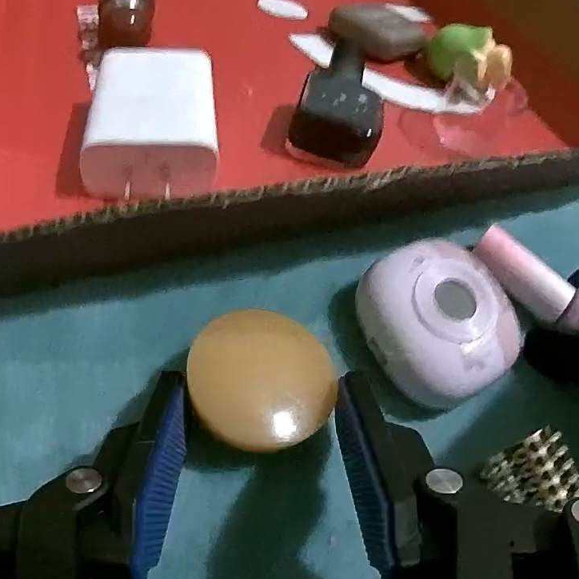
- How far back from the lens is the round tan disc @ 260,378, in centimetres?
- Somewhere near 11.5 cm.
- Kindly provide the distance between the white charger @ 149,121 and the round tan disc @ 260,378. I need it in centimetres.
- Close to 9.0 cm.
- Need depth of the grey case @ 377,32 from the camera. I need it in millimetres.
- Close to 243 mm.
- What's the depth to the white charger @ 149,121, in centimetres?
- Estimated at 15.3 cm.
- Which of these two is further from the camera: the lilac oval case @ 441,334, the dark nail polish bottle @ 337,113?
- The dark nail polish bottle is further away.
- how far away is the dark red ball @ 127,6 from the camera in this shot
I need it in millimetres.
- Close to 213 mm.
